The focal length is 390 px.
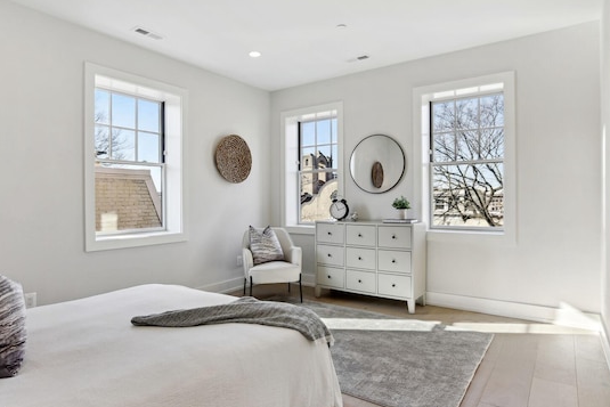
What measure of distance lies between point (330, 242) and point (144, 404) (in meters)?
3.37

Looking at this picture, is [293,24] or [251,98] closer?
[293,24]

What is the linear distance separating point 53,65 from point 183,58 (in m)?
1.35

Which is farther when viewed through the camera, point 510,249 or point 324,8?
point 510,249

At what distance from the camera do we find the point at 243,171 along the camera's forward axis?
16.5 ft

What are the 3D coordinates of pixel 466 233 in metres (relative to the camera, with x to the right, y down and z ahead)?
(1.67, 0.30, 4.15)

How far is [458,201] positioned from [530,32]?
173 centimetres

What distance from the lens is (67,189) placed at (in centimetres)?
327

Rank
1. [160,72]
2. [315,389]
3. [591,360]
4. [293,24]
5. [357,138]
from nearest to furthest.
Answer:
[315,389] → [591,360] → [293,24] → [160,72] → [357,138]

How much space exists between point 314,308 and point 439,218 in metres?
1.70

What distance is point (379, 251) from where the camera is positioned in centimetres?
422

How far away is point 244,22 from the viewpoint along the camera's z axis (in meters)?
3.33

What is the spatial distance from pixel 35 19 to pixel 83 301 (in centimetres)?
229

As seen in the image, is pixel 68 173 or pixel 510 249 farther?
pixel 510 249

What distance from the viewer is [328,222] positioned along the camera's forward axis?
4589 millimetres

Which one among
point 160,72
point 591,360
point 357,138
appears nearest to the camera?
point 591,360

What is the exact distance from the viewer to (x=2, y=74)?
2.85m

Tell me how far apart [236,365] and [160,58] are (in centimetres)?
349

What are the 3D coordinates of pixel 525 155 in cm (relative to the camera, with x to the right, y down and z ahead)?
(207, -46, 380)

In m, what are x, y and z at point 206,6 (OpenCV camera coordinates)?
(-0.78, -1.56, 3.04)

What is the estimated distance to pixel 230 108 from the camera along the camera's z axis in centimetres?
492

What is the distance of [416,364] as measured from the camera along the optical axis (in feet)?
9.15

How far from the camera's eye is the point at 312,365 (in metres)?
1.99
